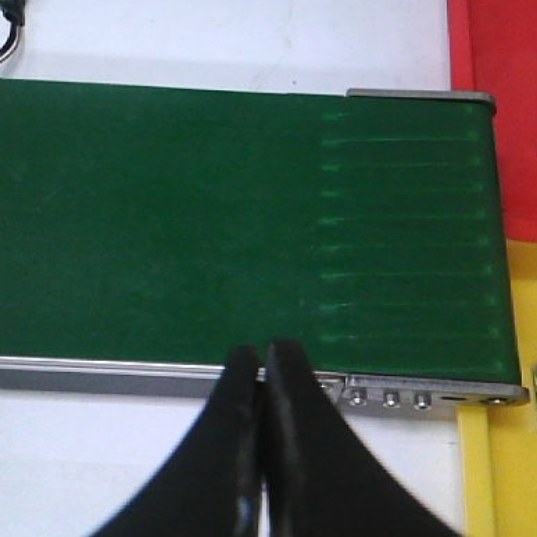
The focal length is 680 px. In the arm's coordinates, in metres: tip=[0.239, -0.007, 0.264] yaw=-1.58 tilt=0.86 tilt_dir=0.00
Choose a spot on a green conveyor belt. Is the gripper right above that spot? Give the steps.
Green conveyor belt: pixel (9, 217)
Where the gripper would land: (286, 522)
Offset right in the image ≈ -0.129 m
Offset up in the image ≈ 0.130 m
Image right, in the arm's axes = (cos(yaw), sin(yaw)) = (cos(-1.58), sin(-1.58)) = (-0.009, -1.000)
Image up, in the arm's axes = (-sin(yaw), cos(yaw)) = (1.000, -0.009)
Move = offset right × image right + offset up × image up = -0.129 × (-0.009, -1.000) + 0.130 × (1.000, -0.009) = (0.131, 0.128) m
Goal = tip + move = (0.239, -0.007) + (0.131, 0.128) = (0.370, 0.121) m
Length of the move = √(0.131² + 0.128²) = 0.183 m
Lined up (within 0.02 m)? 0.183 ≥ 0.02, so no
